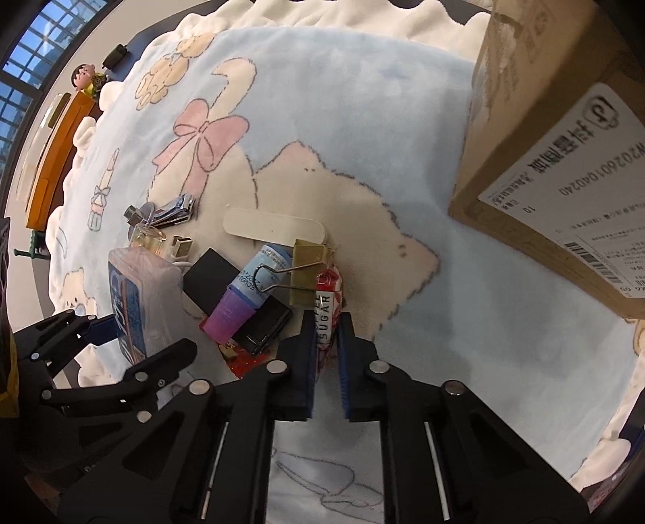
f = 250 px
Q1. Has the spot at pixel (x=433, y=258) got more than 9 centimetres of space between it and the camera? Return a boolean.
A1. true

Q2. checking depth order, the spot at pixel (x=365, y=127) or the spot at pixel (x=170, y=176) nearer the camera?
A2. the spot at pixel (x=365, y=127)

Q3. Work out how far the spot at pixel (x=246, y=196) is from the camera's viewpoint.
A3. about 15.0 centimetres

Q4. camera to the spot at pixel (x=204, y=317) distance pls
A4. about 14.6 centimetres

